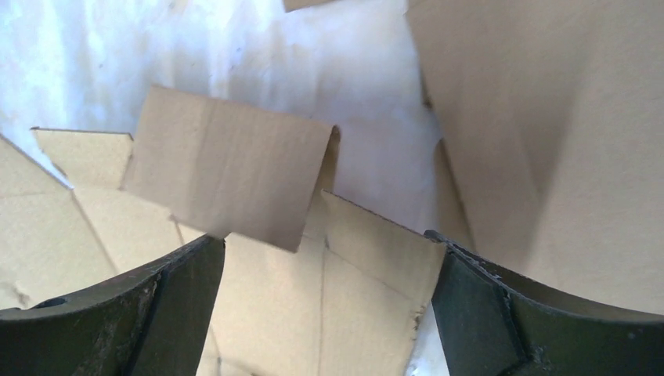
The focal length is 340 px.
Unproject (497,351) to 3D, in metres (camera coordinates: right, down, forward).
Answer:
(0.041, 0.040, 0.084)

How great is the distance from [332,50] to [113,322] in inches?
6.30

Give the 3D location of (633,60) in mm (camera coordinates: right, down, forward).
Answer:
(108, -47, 120)

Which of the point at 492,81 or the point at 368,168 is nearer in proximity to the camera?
the point at 492,81

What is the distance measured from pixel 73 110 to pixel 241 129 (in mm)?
286

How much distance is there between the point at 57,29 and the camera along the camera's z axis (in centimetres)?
29.8

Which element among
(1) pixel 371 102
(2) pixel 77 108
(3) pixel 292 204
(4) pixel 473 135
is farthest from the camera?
(2) pixel 77 108

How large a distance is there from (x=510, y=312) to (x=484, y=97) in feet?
0.322

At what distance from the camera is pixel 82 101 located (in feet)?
1.004

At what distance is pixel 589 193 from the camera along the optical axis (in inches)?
5.34

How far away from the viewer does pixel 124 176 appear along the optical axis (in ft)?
0.479

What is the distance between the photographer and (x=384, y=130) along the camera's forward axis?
0.592 ft

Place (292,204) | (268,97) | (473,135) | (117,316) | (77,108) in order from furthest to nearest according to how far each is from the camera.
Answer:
1. (77,108)
2. (268,97)
3. (473,135)
4. (292,204)
5. (117,316)

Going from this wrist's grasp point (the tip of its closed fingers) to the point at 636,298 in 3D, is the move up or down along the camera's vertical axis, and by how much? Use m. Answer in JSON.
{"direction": "down", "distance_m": 0.024}

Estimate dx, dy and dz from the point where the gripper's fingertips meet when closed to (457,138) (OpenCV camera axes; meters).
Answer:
(0.061, -0.044, 0.004)

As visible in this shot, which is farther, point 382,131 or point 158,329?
point 382,131

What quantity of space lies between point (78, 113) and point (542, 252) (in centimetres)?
38.4

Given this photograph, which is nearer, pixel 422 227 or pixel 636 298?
pixel 636 298

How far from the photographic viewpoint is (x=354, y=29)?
0.575 feet

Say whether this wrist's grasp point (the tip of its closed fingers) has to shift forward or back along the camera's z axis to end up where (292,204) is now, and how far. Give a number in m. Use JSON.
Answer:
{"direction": "back", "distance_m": 0.025}

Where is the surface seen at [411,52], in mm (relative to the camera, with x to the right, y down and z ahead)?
(39, -67, 165)

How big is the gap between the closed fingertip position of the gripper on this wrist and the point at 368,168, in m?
0.058

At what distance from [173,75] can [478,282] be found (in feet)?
0.796

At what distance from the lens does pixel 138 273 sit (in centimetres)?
9.4

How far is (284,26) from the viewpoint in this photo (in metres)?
0.193

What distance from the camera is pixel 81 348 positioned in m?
0.062
